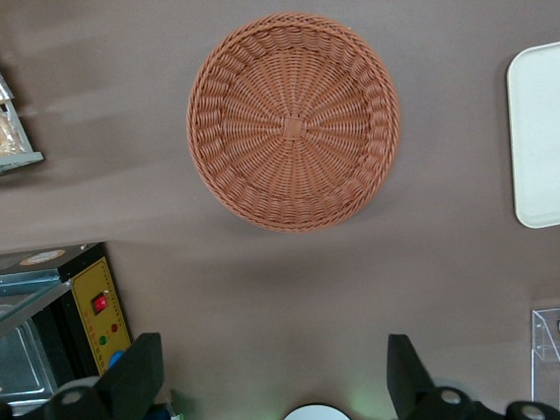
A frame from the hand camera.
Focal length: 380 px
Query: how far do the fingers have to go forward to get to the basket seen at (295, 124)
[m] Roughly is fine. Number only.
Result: 0.42
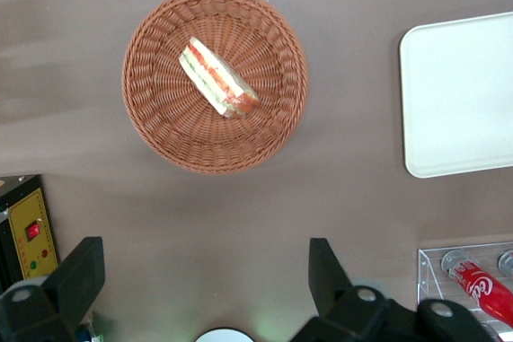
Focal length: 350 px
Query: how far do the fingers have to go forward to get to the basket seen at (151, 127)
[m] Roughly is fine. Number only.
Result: 0.42
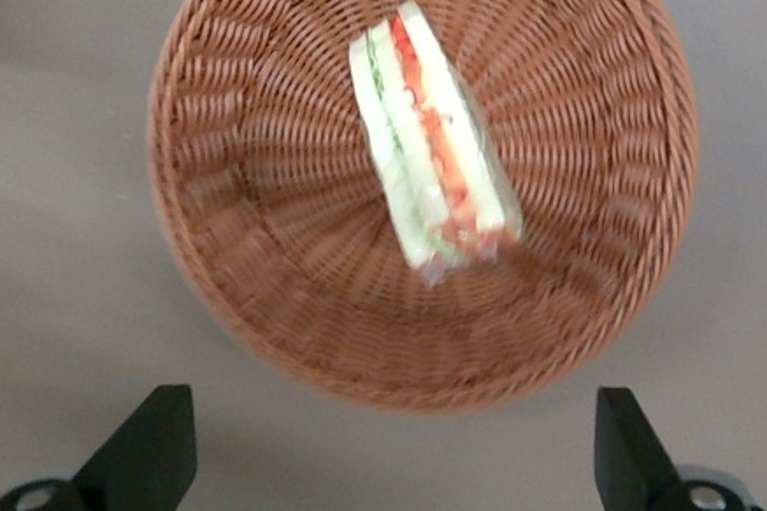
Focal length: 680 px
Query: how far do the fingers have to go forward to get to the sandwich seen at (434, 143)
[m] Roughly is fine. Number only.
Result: 0.15
